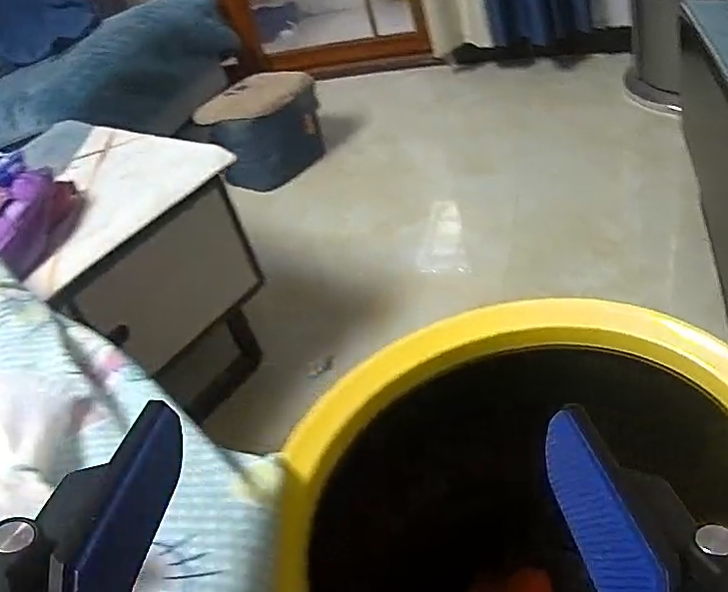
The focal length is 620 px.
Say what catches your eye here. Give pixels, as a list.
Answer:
- round yellow-rimmed bin [554, 553]

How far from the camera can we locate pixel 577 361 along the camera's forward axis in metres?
0.343

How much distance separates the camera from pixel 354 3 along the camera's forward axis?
2200 mm

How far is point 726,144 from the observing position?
724 millimetres

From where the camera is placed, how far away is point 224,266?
3.164 feet

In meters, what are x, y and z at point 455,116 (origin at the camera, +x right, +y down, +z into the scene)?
(0.269, -0.523, 1.725)

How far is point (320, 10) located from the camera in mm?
2264

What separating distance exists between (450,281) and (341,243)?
0.303m

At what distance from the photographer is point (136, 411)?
1.038 feet

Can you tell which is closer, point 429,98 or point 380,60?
point 429,98

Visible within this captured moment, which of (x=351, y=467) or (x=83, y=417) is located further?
(x=351, y=467)

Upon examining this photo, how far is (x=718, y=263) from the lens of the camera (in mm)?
870

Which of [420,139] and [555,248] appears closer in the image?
[555,248]

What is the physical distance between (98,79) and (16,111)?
275 mm

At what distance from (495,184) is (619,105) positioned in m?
0.513

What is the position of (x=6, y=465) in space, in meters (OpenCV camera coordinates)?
(-0.168, 0.082, 0.246)

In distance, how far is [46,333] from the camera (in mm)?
367

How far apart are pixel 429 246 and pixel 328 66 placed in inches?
50.63
